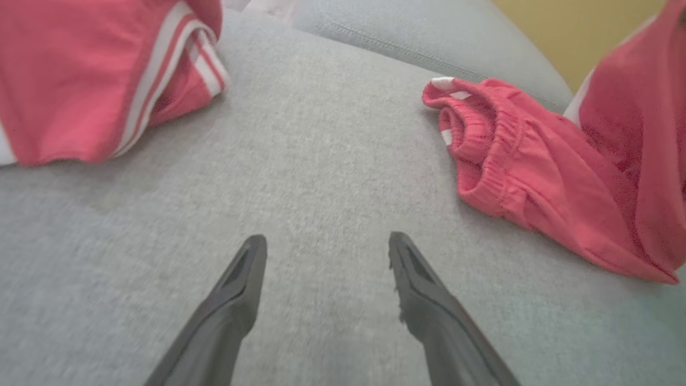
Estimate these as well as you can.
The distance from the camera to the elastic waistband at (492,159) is 18 cm.
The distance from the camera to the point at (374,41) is 51 cm.
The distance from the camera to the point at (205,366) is 6 cm.
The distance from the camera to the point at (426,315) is 8 cm.
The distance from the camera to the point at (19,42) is 11 cm.
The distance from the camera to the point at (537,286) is 17 cm.
